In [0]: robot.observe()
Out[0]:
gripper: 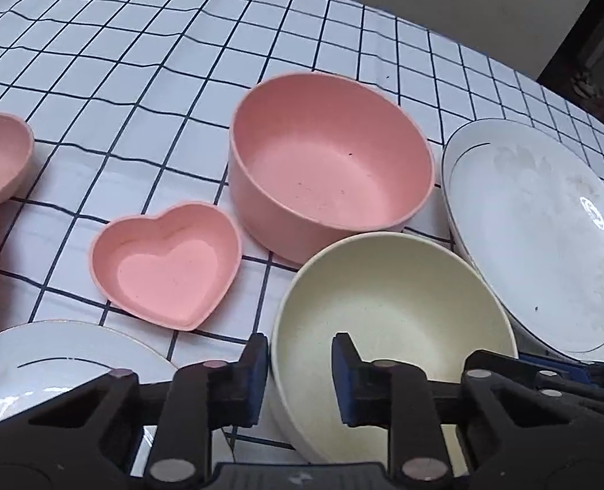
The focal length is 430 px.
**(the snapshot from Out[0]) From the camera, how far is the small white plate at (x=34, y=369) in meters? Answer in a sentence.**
The small white plate at (x=34, y=369) has a depth from the camera of 0.169 m.

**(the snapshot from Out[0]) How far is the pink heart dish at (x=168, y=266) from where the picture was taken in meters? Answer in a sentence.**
Along the camera's viewing axis, the pink heart dish at (x=168, y=266) is 0.220 m out.

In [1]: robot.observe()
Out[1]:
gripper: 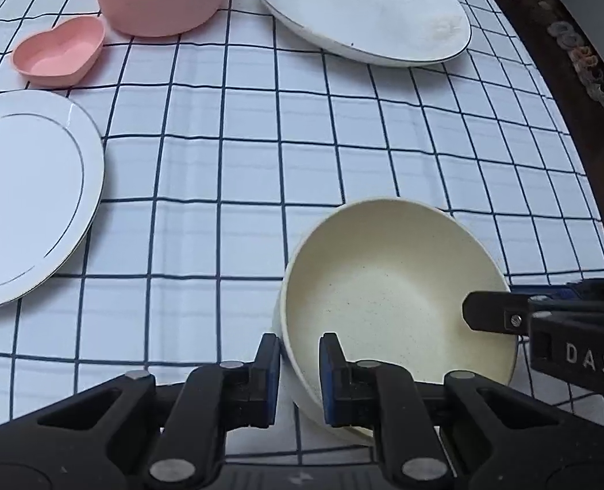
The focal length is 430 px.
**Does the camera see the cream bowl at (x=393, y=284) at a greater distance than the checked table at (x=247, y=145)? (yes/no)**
no

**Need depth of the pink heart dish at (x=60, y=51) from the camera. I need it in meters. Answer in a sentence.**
The distance between the lens and the pink heart dish at (x=60, y=51) is 0.273 m.

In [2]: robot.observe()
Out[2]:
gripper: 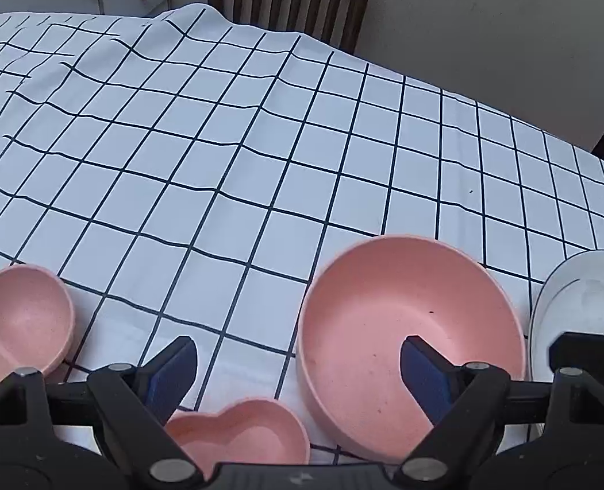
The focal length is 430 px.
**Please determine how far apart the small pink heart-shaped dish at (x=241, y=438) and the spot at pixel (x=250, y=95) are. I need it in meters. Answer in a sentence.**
From the small pink heart-shaped dish at (x=241, y=438) to the spot at pixel (x=250, y=95) it is 0.275 m.

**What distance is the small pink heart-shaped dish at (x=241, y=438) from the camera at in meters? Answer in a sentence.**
Seen from the camera, the small pink heart-shaped dish at (x=241, y=438) lies at a depth of 0.201 m.

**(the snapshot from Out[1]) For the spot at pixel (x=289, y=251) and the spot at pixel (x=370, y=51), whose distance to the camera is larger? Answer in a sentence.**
Between the spot at pixel (x=289, y=251) and the spot at pixel (x=370, y=51), the one lying at greater depth is the spot at pixel (x=370, y=51).

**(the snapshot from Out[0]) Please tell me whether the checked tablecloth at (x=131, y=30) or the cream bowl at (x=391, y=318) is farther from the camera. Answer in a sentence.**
Depth comparison of the checked tablecloth at (x=131, y=30) and the cream bowl at (x=391, y=318): the farther is the checked tablecloth.

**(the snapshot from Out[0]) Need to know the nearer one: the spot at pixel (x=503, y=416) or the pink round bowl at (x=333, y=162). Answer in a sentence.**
Between the spot at pixel (x=503, y=416) and the pink round bowl at (x=333, y=162), the lens is nearest to the spot at pixel (x=503, y=416).

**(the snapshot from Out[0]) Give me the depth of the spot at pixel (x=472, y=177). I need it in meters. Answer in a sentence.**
The z-distance from the camera to the spot at pixel (x=472, y=177) is 0.298 m.

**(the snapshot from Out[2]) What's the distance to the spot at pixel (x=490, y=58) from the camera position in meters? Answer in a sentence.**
The spot at pixel (x=490, y=58) lies at roughly 0.951 m from the camera.

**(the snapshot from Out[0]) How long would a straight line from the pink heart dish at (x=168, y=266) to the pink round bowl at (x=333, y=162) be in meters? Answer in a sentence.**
The pink round bowl at (x=333, y=162) lies at a distance from the pink heart dish at (x=168, y=266) of about 0.127 m.

